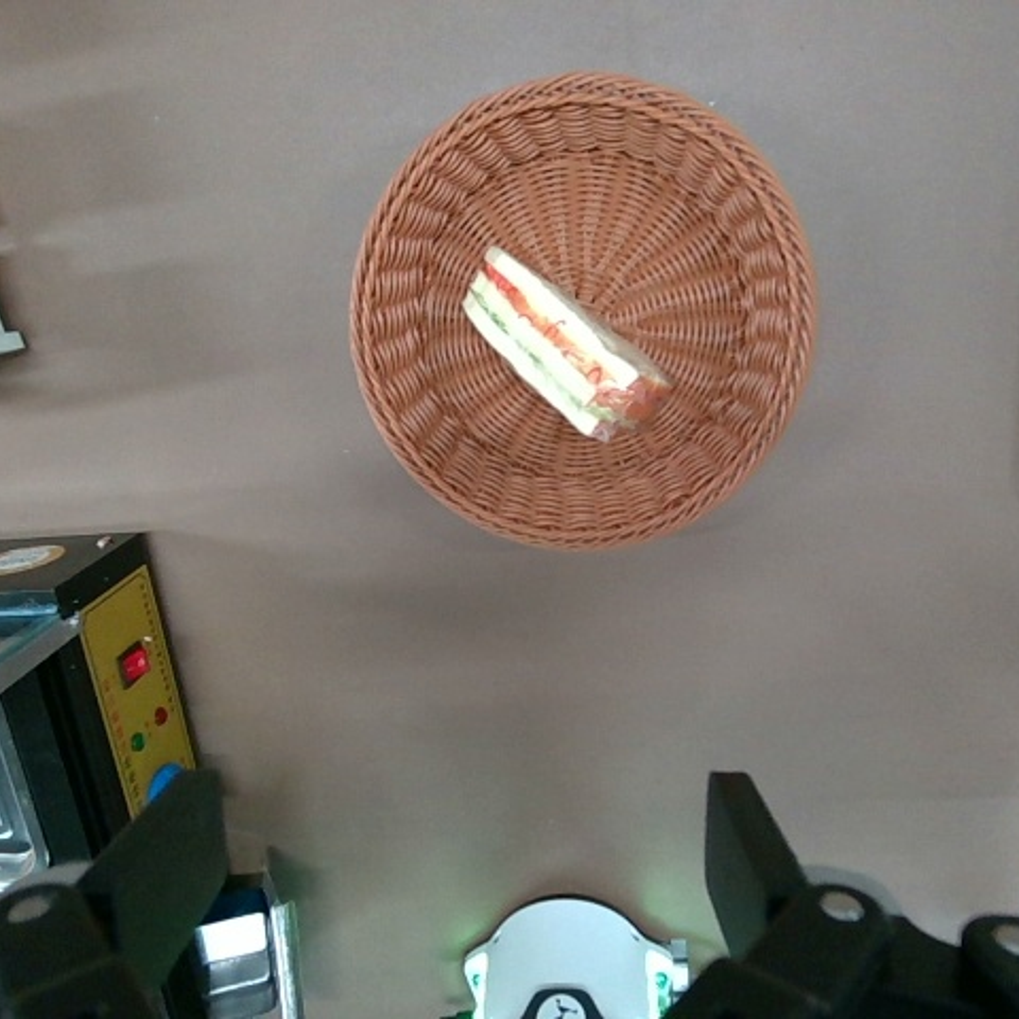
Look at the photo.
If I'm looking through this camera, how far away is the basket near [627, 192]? approx. 53.0 cm
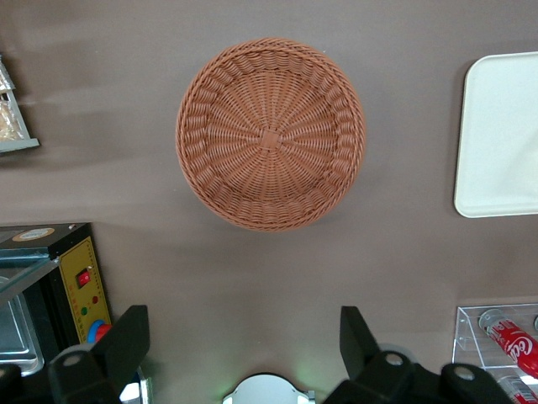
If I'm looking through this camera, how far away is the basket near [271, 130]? approx. 54.0 cm
